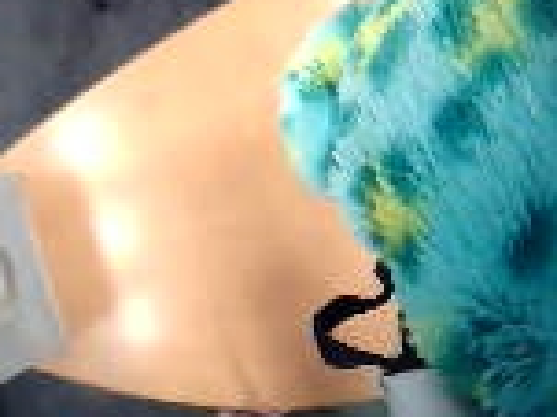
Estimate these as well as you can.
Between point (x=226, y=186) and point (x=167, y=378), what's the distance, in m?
About 0.289 metres.

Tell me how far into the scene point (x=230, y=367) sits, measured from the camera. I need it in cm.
Depth: 36.1 centimetres.

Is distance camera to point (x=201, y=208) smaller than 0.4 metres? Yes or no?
Yes.

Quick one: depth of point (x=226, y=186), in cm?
That's 30.2 centimetres.

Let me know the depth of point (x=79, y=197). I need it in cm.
Roughly 31.7 centimetres from the viewpoint.

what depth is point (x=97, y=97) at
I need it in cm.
Its depth is about 28.5 centimetres.

